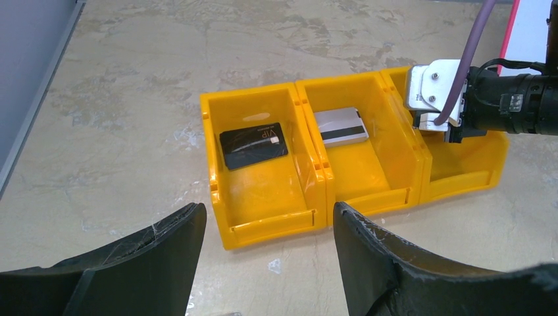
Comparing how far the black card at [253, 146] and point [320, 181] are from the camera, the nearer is point [320, 181].
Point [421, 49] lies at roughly 0.522 m from the camera.
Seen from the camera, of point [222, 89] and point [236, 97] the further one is point [222, 89].
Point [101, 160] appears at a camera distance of 0.377 m.
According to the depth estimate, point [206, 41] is 0.490 m from the camera.
